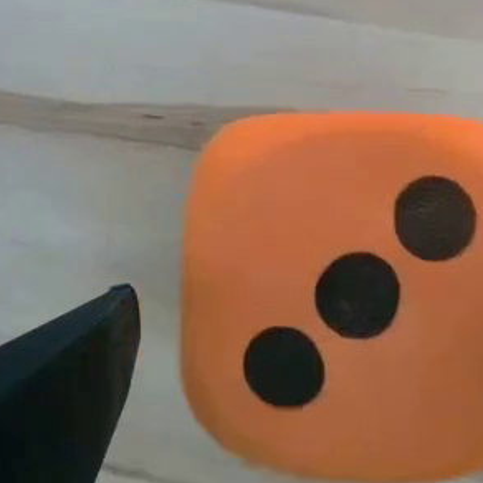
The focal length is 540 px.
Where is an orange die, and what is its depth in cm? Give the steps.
Location: (371, 225)
Edges: (360, 481), (372, 114)
Apparent size = sqrt((372 - 360)^2 + (481 - 114)^2) = 367 px
Actual size ≈ 7.7 cm
Depth = focal length * actual size / apparent size = 540 * 7.7 / 367 = 11.3 cm
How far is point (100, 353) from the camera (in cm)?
8.8
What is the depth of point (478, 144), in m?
0.111
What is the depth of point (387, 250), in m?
0.110
